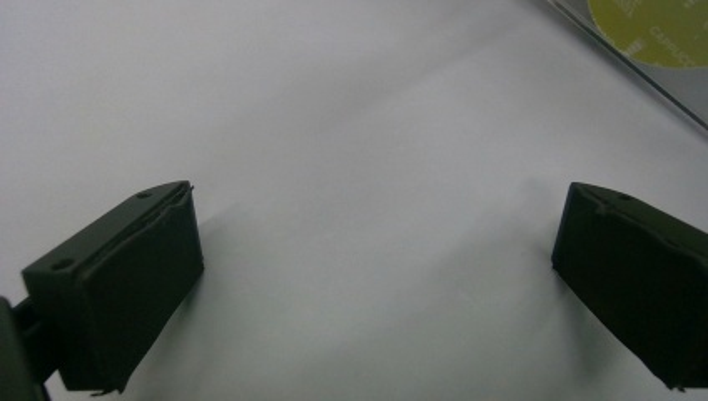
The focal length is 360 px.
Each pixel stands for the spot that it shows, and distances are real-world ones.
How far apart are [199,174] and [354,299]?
5.9cm

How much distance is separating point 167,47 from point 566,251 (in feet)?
0.451

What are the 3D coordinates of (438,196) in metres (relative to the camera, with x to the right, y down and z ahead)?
(0.025, -0.001, 0.106)

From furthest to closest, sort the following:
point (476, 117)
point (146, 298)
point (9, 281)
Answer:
point (476, 117) → point (9, 281) → point (146, 298)

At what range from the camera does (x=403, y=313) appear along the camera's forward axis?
0.084 m

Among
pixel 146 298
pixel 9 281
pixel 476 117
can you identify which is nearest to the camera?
pixel 146 298

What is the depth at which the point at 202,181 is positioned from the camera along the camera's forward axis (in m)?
0.107

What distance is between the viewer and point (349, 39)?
126 mm

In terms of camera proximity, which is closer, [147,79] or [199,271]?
[199,271]

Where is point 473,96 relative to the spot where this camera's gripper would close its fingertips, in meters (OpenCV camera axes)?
(0.029, -0.042, 0.004)

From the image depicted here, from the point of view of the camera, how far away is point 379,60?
0.123 metres

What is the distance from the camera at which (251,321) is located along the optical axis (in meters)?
0.084

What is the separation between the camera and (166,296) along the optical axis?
2.89 inches

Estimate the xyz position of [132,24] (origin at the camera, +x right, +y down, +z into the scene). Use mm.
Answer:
(-79, -63, 129)

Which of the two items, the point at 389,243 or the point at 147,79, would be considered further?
the point at 147,79

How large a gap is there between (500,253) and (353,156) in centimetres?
5.0

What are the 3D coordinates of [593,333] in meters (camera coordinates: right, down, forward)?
(0.056, 0.031, 0.084)

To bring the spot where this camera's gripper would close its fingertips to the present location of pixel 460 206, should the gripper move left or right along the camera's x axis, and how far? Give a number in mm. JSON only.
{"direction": "right", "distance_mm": 21}

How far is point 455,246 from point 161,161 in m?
0.088

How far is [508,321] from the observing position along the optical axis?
0.084m

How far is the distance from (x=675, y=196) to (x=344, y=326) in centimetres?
9.4

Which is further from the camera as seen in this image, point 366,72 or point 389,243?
point 366,72

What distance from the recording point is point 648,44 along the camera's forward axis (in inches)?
4.29

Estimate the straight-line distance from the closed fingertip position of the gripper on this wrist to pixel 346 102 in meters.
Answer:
0.041

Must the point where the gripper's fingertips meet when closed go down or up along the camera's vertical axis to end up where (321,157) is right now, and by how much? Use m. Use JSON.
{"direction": "up", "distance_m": 0.020}

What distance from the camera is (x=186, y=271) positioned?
8.0 centimetres

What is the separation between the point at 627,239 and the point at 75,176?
0.458 feet
